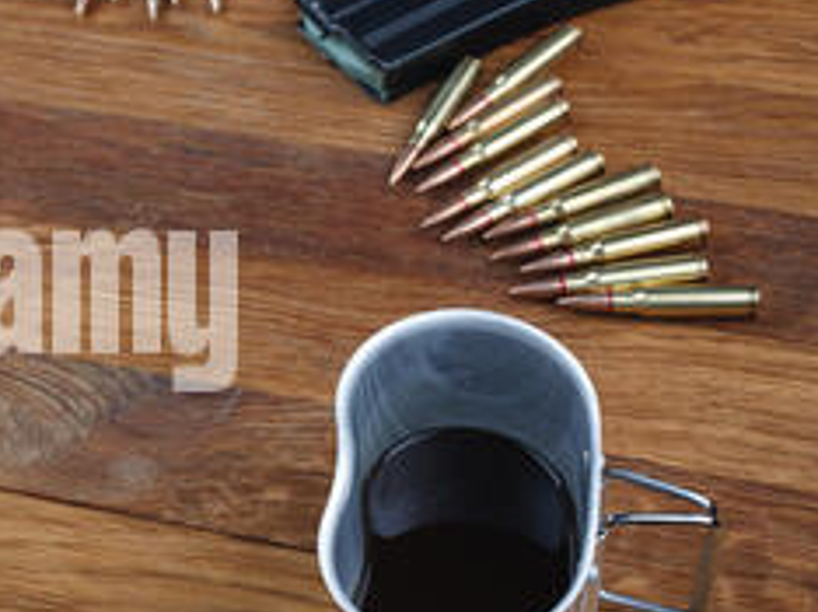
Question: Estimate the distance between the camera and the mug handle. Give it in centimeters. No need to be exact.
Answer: 84

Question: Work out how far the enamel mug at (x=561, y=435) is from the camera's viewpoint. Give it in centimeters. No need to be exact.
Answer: 82

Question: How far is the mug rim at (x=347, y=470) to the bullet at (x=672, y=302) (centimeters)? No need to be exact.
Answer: 22

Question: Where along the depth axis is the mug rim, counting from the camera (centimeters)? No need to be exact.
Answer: 79

